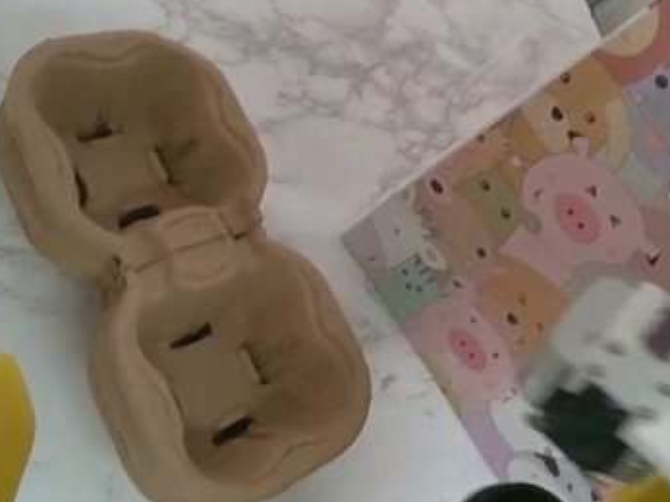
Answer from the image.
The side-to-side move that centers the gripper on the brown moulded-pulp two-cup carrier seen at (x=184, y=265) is 0.096 m to the left.
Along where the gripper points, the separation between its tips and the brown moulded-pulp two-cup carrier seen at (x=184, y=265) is 0.185 m.
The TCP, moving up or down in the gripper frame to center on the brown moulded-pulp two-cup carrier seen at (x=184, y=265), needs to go 0.121 m down.
